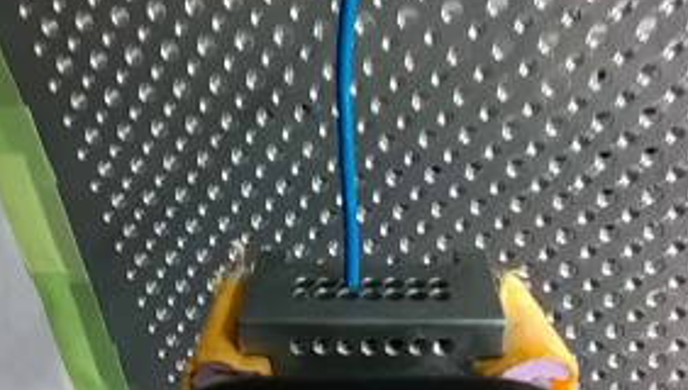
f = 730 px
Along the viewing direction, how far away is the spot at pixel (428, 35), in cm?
That's 33.5 cm.
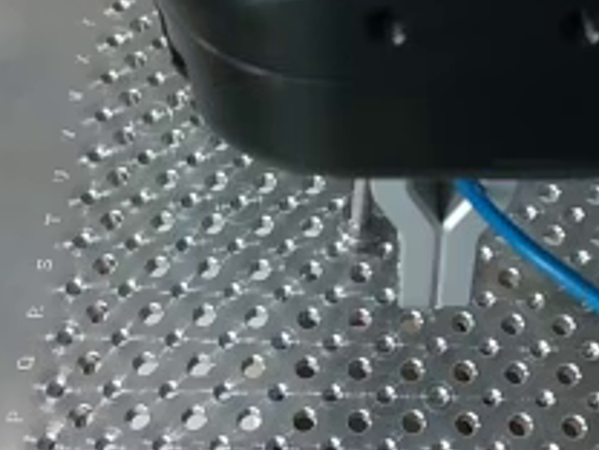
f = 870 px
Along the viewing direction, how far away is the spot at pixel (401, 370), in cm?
That's 33.2 cm.
